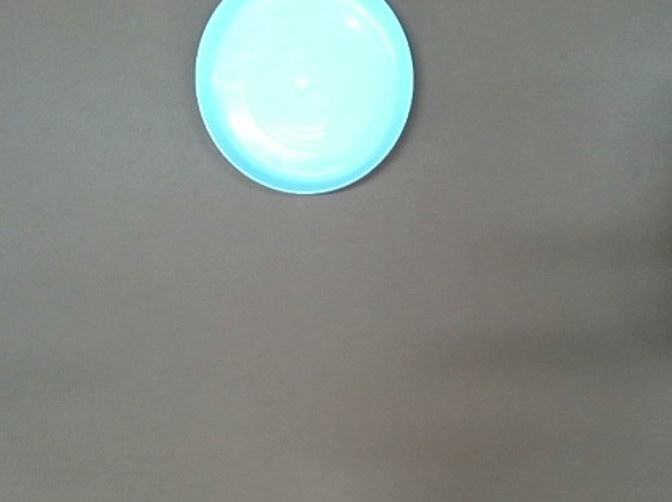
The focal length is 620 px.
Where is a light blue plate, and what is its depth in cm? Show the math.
Position in the image: (304, 57)
Opposite edges: (196, 78), (413, 78)
Span in pixels = 413 - 196 = 217 px
Actual span ≈ 18.5 cm
Depth = focal length × actual span / span in pixels = 620 × 18.5 / 217 = 52.9 cm
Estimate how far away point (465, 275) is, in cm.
56.4
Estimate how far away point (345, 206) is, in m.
0.554
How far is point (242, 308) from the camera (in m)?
0.579
